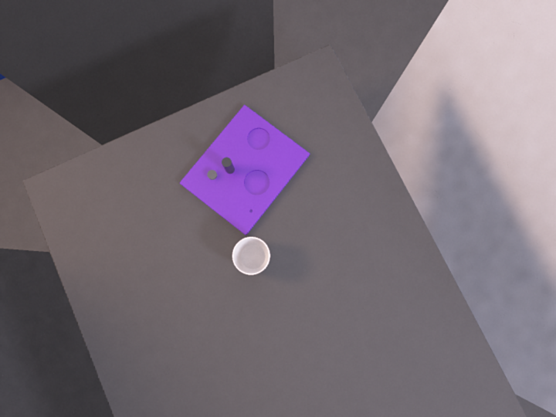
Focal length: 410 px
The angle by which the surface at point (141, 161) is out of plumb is 90°.
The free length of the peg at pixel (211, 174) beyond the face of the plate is 0.6cm.
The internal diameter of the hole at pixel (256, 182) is 3.9cm.
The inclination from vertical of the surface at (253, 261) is 90°.
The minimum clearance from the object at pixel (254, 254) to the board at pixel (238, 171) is 1.2cm.
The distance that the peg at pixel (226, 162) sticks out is 4.4cm.
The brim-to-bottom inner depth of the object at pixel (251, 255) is 4.1cm.
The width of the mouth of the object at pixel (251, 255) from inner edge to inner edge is 5.0cm.
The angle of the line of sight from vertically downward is 8°.
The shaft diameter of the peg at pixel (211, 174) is 1.4cm.
